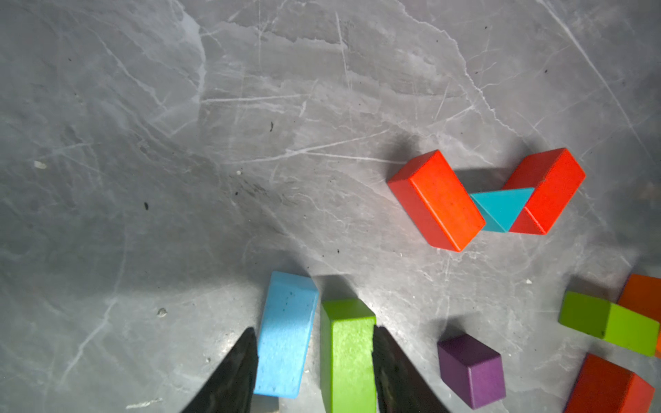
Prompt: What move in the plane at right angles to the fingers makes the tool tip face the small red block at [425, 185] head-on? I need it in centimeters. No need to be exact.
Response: 7 cm right; 3 cm up.

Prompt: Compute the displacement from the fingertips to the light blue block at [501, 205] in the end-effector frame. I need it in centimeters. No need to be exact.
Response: 12 cm right; 2 cm up; 8 cm forward.

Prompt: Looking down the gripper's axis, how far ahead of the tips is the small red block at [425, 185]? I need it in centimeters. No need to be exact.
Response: Around 8 cm.

